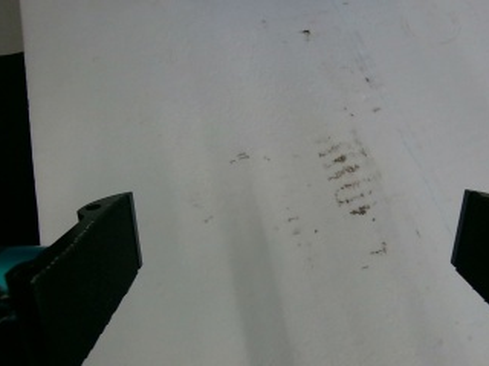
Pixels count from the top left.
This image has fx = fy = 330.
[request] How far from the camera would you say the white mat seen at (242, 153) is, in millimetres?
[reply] The camera is 276 millimetres from the white mat seen at (242, 153).
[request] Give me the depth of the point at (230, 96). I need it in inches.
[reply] The depth is 11.6 inches.
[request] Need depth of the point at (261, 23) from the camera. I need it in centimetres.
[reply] The point at (261, 23) sits about 32.2 centimetres away.
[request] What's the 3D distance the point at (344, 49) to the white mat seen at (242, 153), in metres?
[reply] It comes to 0.146 metres.
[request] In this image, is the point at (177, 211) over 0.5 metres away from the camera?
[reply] Nope.
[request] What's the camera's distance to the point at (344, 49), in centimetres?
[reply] 31.1 centimetres or so.
